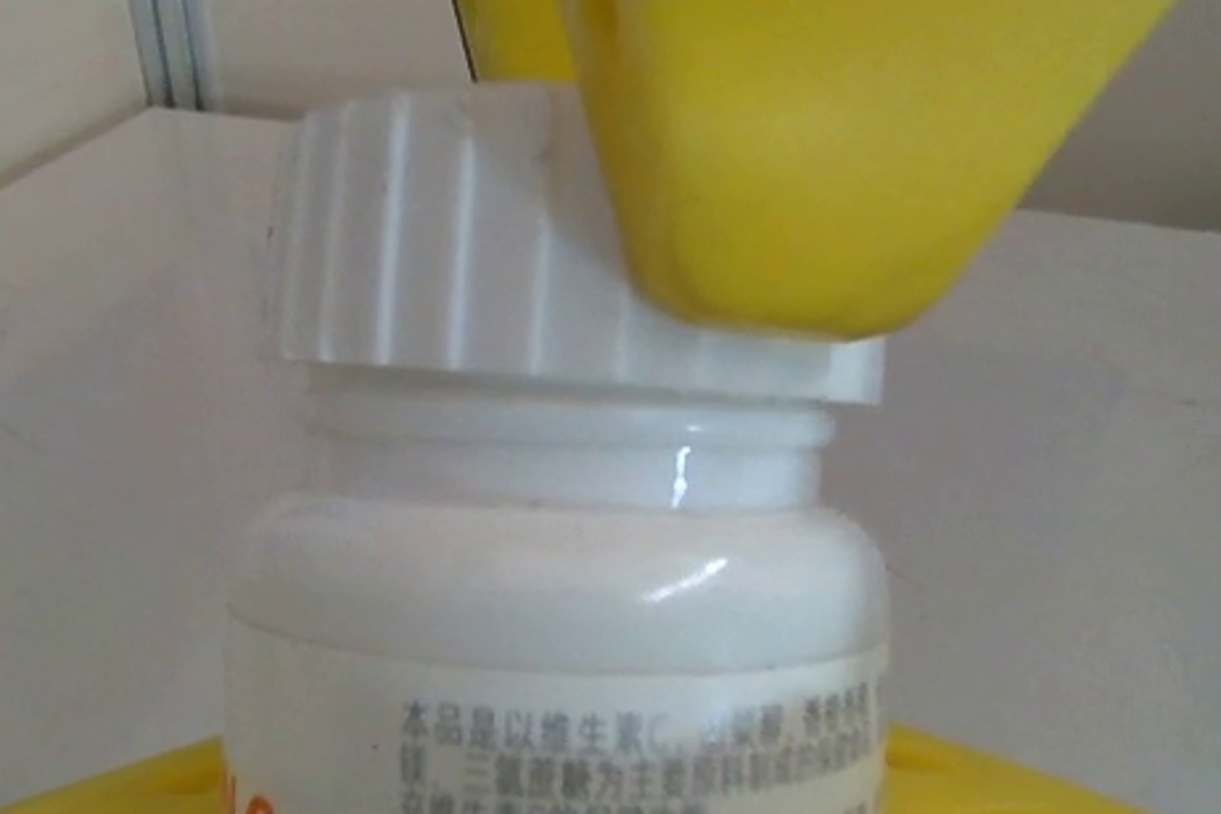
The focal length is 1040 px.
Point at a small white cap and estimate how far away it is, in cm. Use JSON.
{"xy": [447, 241], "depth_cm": 5.4}
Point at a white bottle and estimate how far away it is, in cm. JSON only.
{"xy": [558, 635], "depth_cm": 5.1}
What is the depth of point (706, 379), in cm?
5.5
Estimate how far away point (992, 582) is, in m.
0.319
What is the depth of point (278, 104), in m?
0.728
